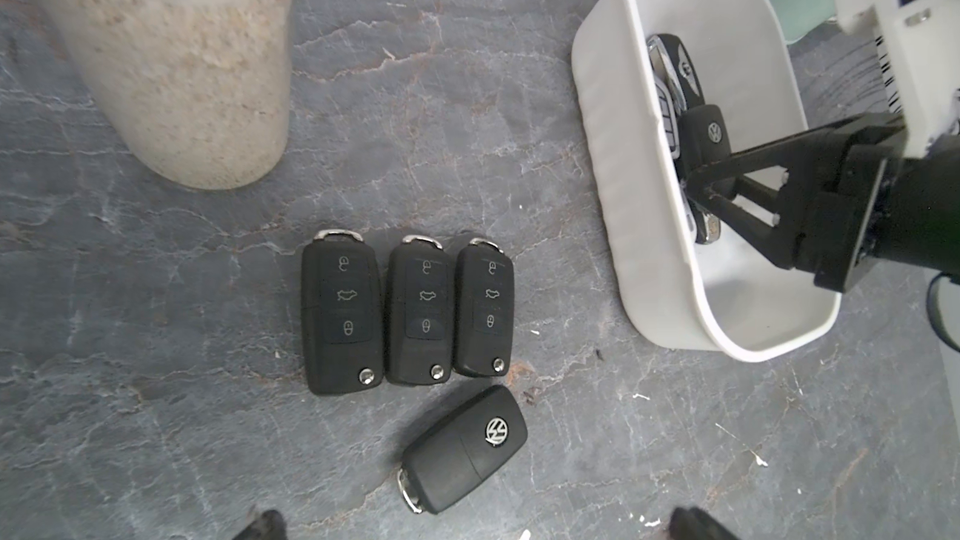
[INFO] the black car key at <340, 268> real-world length: 7.0cm.
[INFO] depth of the black car key at <340, 268>: 17.9cm.
[INFO] the black car key at <340, 268> width (real): 3.3cm.
